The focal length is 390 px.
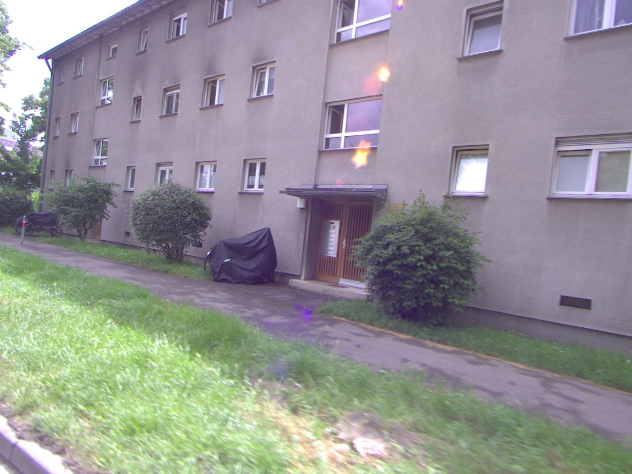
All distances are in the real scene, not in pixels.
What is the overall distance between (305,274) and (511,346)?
18.5 ft

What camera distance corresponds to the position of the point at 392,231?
6.48 metres

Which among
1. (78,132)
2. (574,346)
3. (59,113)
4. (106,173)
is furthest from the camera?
(59,113)

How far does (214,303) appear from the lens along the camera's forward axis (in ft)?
22.6

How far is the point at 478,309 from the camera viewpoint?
7.56 m

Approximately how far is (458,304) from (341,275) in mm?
4589

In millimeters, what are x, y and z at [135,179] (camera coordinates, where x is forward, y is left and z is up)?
(15869, 7293, 2252)

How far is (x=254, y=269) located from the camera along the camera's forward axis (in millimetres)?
9544

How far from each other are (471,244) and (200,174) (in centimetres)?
997

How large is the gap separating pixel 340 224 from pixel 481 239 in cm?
366

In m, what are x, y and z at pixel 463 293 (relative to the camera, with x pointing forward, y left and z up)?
(6.26, -2.37, -0.87)

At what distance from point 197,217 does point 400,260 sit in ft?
21.7

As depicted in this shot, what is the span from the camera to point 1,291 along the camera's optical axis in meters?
5.39

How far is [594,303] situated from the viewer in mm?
6496

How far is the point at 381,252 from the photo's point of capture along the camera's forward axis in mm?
6292

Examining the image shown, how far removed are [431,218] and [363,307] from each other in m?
2.10

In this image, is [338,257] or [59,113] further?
[59,113]

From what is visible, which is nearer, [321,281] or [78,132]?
[321,281]

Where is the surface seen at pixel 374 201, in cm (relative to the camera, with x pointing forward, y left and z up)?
(920, -139, 80)

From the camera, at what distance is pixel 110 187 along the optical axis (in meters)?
15.7

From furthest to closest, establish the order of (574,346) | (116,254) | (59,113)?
(59,113), (116,254), (574,346)

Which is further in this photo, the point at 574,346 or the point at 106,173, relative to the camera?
the point at 106,173

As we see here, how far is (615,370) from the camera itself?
16.1ft
